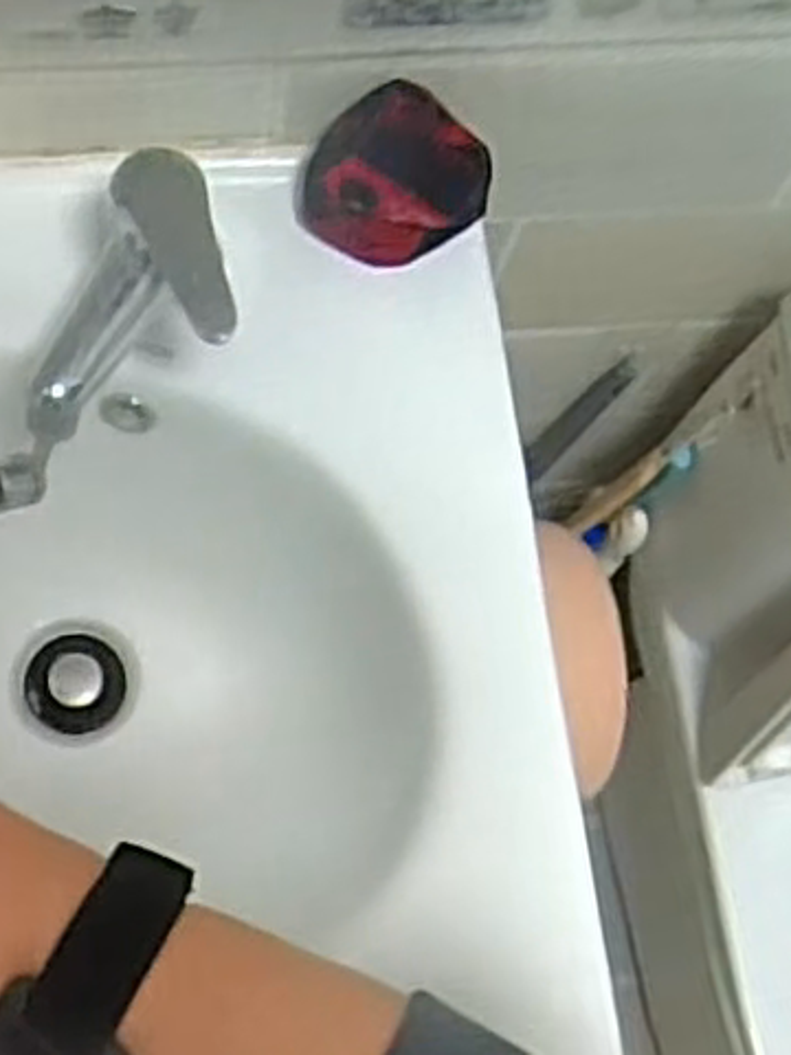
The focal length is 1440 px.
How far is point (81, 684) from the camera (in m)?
0.815
